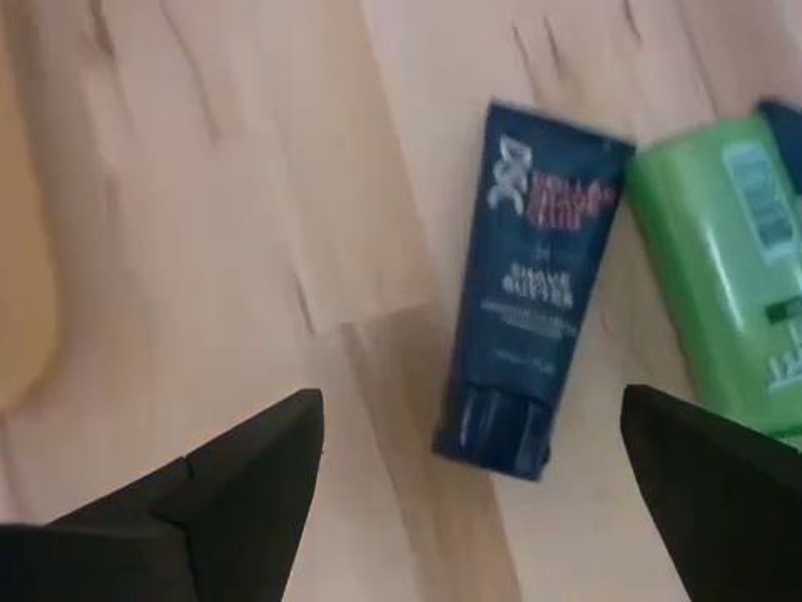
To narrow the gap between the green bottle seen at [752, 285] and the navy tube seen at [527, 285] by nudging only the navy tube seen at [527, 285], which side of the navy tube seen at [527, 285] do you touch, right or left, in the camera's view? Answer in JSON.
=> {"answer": "left"}
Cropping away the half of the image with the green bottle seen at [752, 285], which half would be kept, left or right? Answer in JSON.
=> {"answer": "left"}
